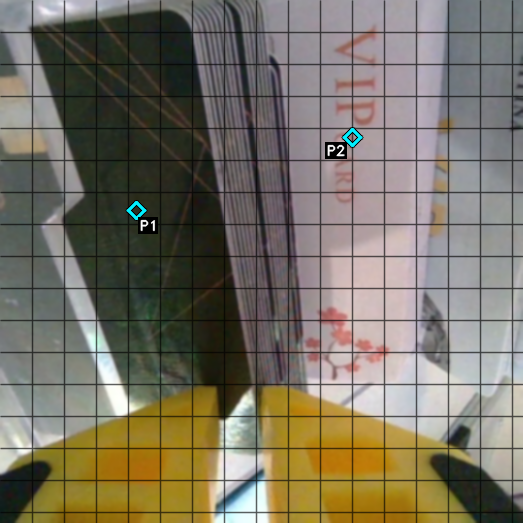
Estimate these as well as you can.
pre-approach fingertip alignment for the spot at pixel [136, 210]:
Left 1.5 centimeters, then up 4.5 centimeters.
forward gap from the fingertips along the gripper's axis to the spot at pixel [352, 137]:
0.9 centimeters.
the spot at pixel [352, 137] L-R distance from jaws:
Right 1.8 centimeters.
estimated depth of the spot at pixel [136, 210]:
6.9 centimeters.
